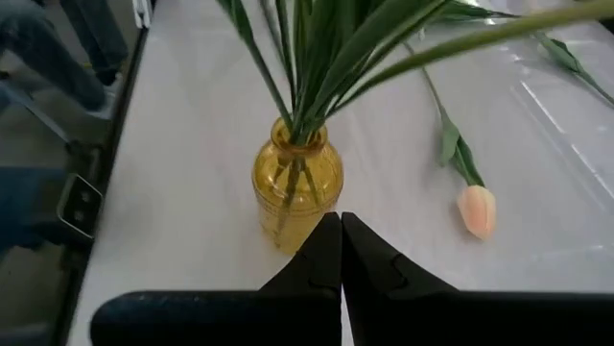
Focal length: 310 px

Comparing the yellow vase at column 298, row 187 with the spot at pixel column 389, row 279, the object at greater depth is the yellow vase at column 298, row 187.
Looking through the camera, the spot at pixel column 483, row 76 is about 41.9 centimetres away.
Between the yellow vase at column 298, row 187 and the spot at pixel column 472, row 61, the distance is 37.6 centimetres.
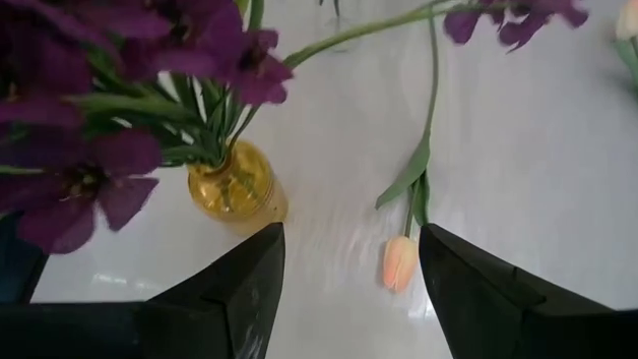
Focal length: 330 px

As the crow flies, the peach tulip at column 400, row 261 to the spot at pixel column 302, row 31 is 29.7 centimetres.
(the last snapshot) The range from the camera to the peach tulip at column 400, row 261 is 27.7 centimetres.
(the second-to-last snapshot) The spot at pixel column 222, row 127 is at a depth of 34.6 centimetres.
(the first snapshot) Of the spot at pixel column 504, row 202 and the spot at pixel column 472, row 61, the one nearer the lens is the spot at pixel column 504, row 202.
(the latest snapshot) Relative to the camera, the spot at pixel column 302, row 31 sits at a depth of 40.6 centimetres.
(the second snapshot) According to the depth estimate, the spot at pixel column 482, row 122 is 34.2 centimetres from the camera.
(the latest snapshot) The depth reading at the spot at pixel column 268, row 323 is 8.6 centimetres.
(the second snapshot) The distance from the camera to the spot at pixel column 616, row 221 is 29.7 centimetres.
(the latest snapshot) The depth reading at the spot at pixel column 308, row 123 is 35.9 centimetres.
